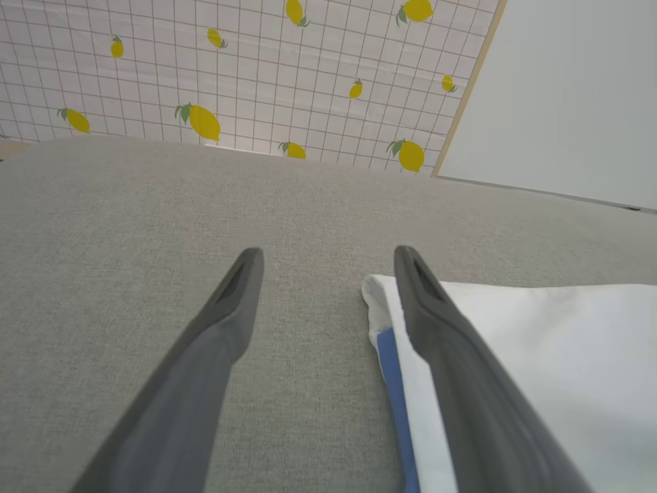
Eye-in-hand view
the lemon-print wall at column 220, row 75 behind the garment at column 562, row 369 (depth)	22.5 inches
Distance (the spot at pixel column 585, row 248, the garment at column 562, row 369)	8.6 inches
depth reading for the spot at pixel column 25, row 248	9.2 inches
